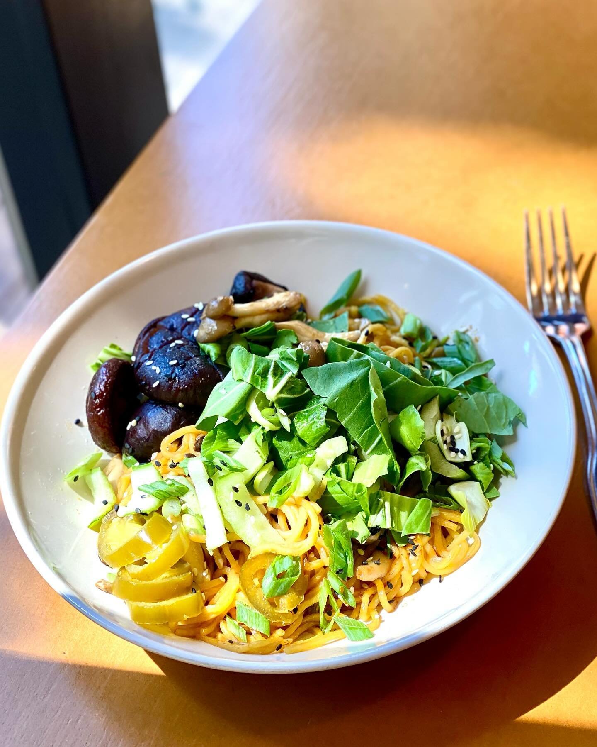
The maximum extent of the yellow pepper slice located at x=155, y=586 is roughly 2.8 centimeters.
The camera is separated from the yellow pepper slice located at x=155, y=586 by 36.0 centimeters.
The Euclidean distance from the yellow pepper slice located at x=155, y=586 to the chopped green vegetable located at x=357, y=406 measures 9.8 centimeters.
